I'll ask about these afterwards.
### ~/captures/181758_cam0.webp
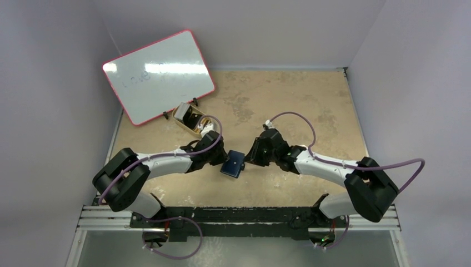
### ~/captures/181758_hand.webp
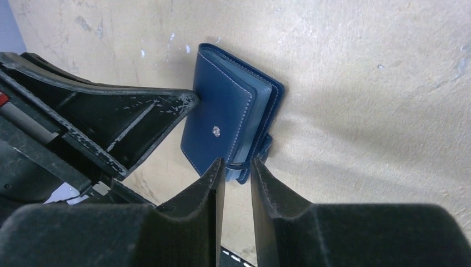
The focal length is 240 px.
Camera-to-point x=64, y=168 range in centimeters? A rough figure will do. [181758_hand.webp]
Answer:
15
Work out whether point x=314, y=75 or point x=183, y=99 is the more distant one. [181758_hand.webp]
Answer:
point x=183, y=99
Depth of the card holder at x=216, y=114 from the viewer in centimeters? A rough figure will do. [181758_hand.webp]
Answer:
19
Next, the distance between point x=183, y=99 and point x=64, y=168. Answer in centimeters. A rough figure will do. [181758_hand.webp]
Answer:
9
